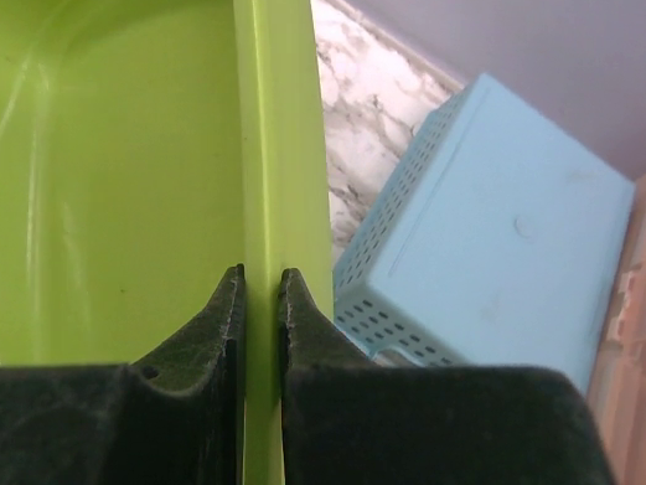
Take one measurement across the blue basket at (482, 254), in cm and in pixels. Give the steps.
Real size ≈ 21.7 cm
Edge pixels: (375, 202), (616, 263)
Size in the image = √((616 − 375)² + (263 − 202)²) = 249 px
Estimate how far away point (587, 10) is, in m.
0.456
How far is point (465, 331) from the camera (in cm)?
35.3
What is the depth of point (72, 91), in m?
0.324
